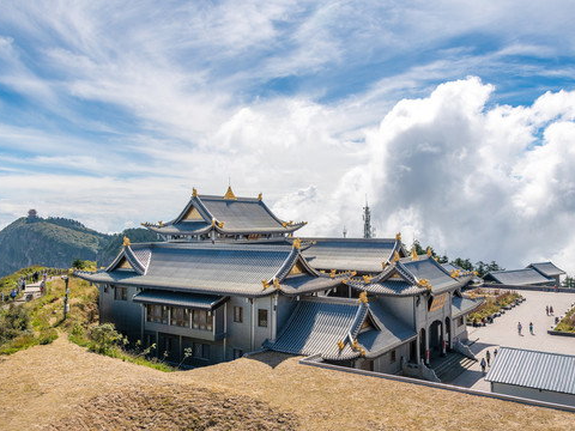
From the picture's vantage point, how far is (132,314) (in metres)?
34.8

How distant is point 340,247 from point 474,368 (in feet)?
60.9

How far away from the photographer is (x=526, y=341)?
38.6 metres

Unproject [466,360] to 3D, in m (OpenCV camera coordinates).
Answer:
(13.65, 11.12, 33.36)

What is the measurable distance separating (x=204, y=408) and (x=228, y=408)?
3.00ft

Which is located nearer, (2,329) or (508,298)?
(2,329)

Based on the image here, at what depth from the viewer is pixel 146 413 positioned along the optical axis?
17.6 metres

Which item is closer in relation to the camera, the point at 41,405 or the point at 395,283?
the point at 41,405

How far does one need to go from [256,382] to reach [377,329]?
9.64m

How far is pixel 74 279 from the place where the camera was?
166 feet

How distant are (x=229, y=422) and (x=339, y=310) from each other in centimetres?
1203

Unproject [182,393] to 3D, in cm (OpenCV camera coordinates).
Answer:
(-417, 716, 1848)

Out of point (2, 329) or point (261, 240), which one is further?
point (261, 240)

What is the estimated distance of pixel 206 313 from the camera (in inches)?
1167

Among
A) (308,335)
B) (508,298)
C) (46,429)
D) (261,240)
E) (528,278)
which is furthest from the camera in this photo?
(528,278)

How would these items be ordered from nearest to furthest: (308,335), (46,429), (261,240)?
1. (46,429)
2. (308,335)
3. (261,240)

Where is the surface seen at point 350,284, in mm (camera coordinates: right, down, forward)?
(4728, 5170, 33382)

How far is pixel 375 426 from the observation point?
51.3 ft

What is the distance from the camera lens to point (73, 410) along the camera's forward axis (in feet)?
58.7

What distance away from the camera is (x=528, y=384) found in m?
20.3

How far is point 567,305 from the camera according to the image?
5489 cm

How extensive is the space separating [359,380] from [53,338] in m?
19.4

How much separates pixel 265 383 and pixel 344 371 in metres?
3.99
